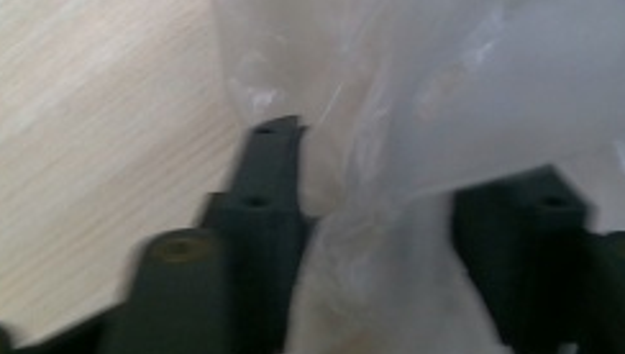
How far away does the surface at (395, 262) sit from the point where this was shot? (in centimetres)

around 10.5cm

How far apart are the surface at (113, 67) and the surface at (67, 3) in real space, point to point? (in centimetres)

around 1.6cm

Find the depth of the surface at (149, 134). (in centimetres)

around 11.9cm

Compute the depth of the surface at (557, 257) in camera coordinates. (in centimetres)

around 7.6cm

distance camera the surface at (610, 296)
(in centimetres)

around 6.5cm

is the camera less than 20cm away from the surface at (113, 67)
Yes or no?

yes

